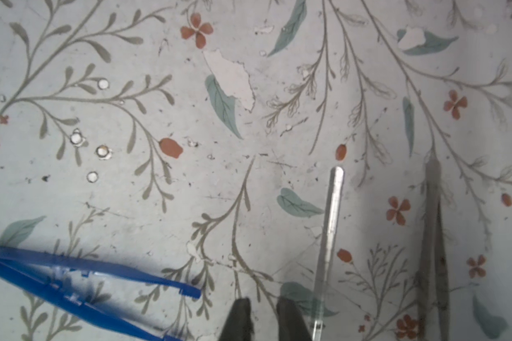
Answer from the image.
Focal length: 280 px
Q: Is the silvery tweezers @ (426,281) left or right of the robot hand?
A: From what I can see, right.
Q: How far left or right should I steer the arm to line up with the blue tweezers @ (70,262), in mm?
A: Close to 86 mm left.
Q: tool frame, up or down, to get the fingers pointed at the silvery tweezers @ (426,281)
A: You'd move down.
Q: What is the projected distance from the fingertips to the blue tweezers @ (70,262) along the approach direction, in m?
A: 0.030 m along the approach axis.
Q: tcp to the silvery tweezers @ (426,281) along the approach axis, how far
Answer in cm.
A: The silvery tweezers @ (426,281) is 4.1 cm ahead.
